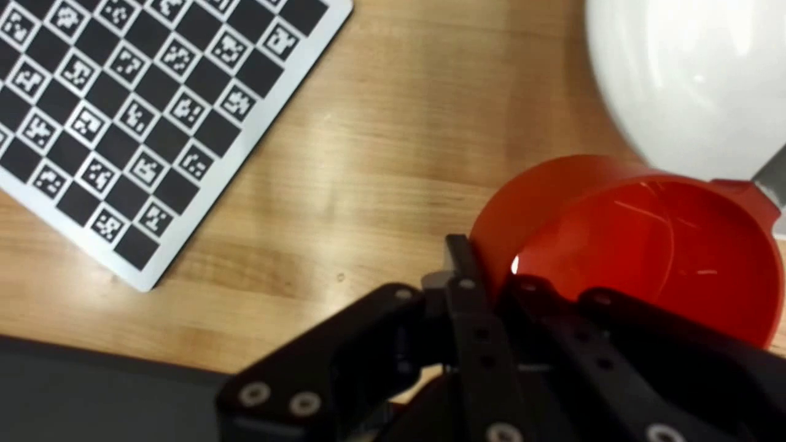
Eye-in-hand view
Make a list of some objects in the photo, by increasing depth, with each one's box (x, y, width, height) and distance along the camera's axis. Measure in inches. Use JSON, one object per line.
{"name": "white bowl", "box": [586, 0, 200, 180], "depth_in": 8.8}
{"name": "black and white checkerboard", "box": [0, 0, 352, 290], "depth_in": 9.7}

